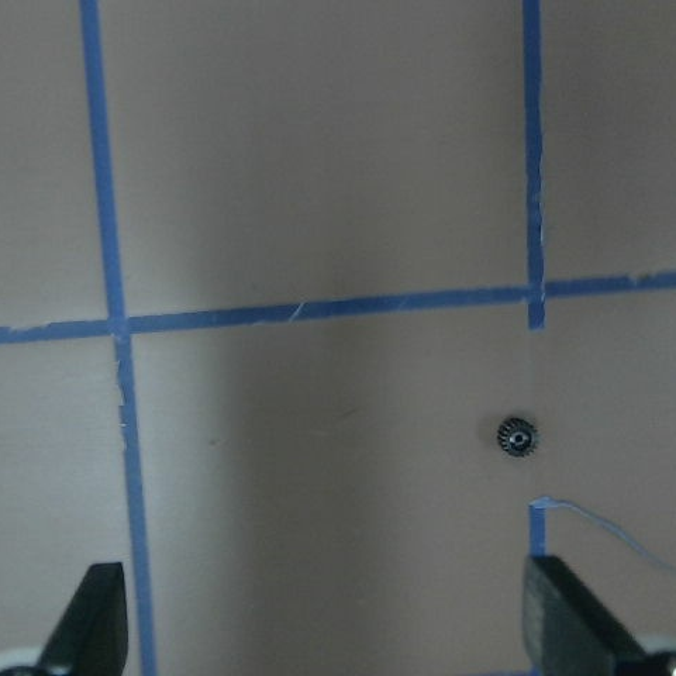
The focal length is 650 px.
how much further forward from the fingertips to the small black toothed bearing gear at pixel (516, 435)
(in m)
~0.226 m
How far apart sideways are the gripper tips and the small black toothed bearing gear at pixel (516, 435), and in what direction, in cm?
right: 13.2 cm
